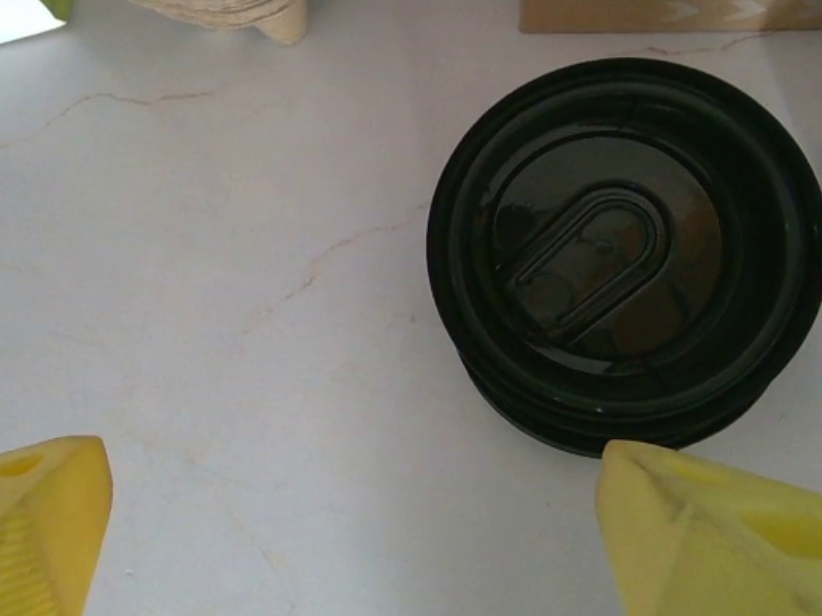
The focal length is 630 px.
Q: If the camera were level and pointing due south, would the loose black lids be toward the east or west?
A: West.
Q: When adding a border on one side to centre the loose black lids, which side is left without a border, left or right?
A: Left.
